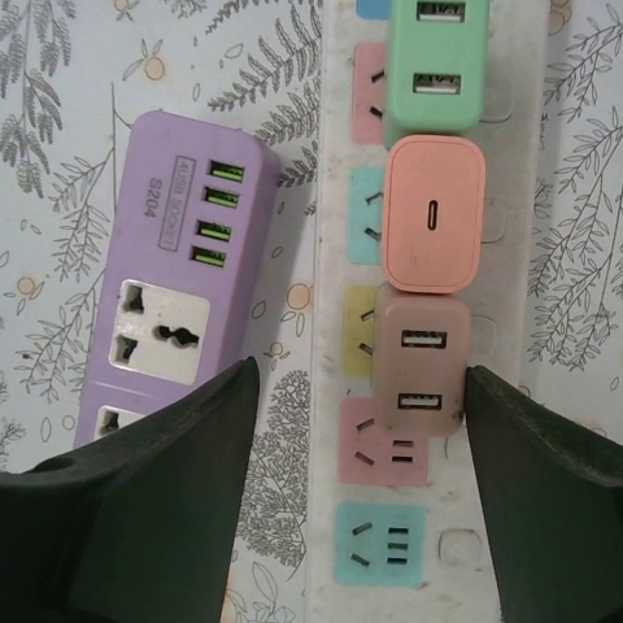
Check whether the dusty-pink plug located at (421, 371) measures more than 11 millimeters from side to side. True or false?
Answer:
True
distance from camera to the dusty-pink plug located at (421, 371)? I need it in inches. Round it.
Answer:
The distance from the camera to the dusty-pink plug located at (421, 371) is 6 inches.
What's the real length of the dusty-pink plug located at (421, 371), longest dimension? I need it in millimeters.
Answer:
The length of the dusty-pink plug located at (421, 371) is about 40 millimeters.
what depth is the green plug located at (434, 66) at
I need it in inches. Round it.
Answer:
From the lens, the green plug located at (434, 66) is about 5 inches away.
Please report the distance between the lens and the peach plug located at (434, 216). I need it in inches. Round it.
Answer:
The peach plug located at (434, 216) is at a depth of 6 inches.
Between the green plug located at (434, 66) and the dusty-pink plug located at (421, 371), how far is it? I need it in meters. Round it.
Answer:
The real-world distance between the dusty-pink plug located at (421, 371) and the green plug located at (434, 66) is approximately 0.08 meters.
